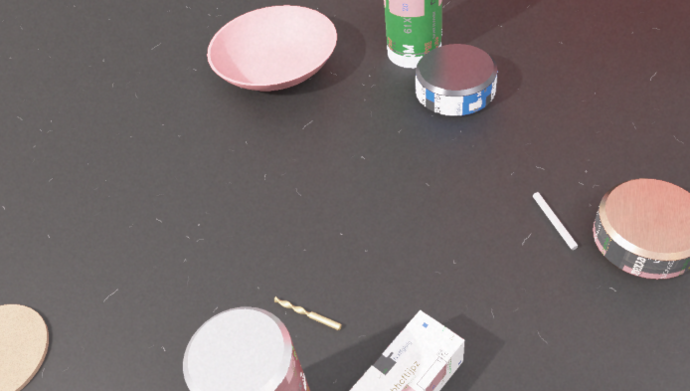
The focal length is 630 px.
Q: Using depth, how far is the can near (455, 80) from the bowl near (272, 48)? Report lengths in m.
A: ~0.243 m.
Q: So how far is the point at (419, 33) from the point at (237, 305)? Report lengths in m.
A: ~0.352 m.
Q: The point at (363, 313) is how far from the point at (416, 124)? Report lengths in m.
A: ~0.229 m.
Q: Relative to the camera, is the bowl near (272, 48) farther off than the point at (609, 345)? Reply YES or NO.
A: YES.
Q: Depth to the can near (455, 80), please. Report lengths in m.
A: ~0.641 m.
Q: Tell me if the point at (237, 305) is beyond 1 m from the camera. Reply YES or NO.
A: NO.
